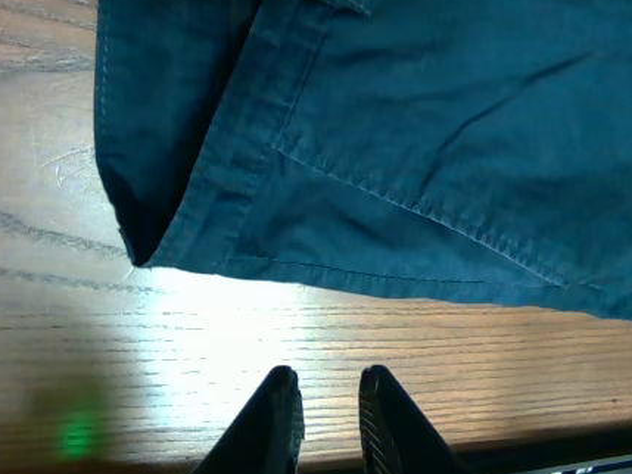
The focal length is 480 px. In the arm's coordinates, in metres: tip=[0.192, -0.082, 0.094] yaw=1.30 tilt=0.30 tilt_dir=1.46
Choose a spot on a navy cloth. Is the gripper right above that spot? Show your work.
Navy cloth: pixel (463, 128)
Spot straight below the gripper: (256, 218)
Gap right in the picture ≈ 0.084 m
Gap up in the picture ≈ 0.027 m
Picture right, in the arm's axes = (cos(yaw), sin(yaw)) = (cos(1.30), sin(1.30)) = (0.267, 0.964)
Picture up, in the arm's axes = (-sin(yaw), cos(yaw)) = (-0.964, 0.267)
Move = gap right × picture right + gap up × picture up = 0.084 × (0.267, 0.964) + 0.027 × (-0.964, 0.267) = (-0.004, 0.088) m
Target = tip + move = (0.192, -0.082) + (-0.004, 0.088) = (0.188, 0.006) m
Length of the move = √((-0.004)² + 0.088²) = 0.088 m
Lined up (within 0.02 m)? 0.088 ≥ 0.02, so no
